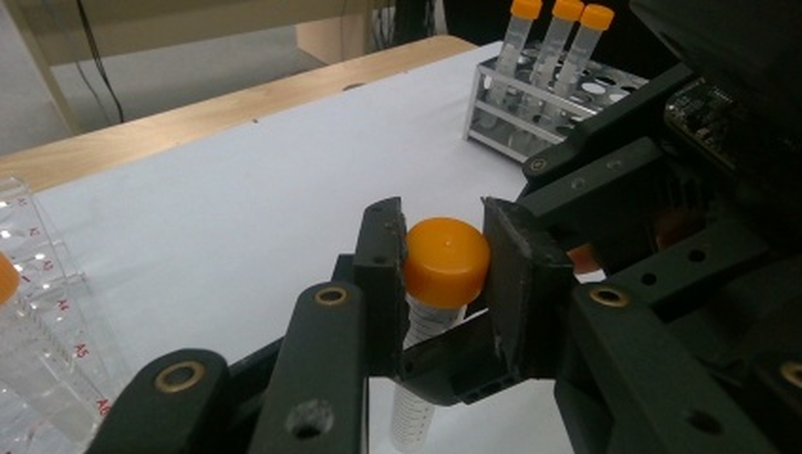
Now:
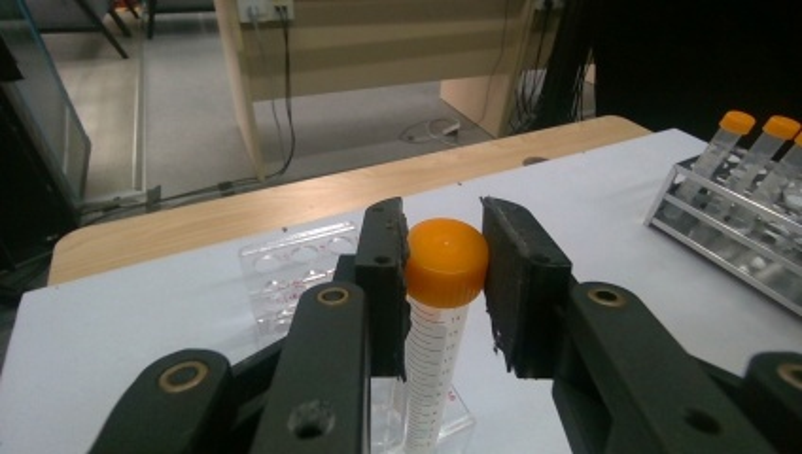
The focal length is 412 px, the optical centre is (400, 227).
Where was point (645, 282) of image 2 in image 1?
[462, 199]
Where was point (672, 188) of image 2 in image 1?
[482, 93]
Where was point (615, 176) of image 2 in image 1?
[438, 93]
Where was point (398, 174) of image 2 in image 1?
[187, 121]
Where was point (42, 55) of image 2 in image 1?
out of view
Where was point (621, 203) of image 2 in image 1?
[442, 120]
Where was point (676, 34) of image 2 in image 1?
out of view
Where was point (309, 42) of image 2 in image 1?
out of view
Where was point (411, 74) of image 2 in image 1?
[251, 19]
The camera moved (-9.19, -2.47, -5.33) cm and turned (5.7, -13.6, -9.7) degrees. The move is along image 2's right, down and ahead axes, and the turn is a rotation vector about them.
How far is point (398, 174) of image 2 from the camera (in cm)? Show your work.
Same point in image 1: (187, 121)
Lens distortion: small
Without the rotation = (187, 121) rotated by (-5.7, 13.6, 9.7) degrees = (317, 148)
Shift in x = 317 - 398 = -81 px
Pixels from centre = 317 - 400 = -83 px
Depth = (focal length * move right - pixels from centre * move ahead) / shift = (412 * (-9.19) - (-83) * (-5.33)) / (-81) = (-3786.28 - 442.39) / (-81) = -4228.67 / (-81) = 52.2 cm
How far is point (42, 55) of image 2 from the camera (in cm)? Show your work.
Same point in image 1: out of view, so can't triangulate
Depth by eye: about 140.6 cm
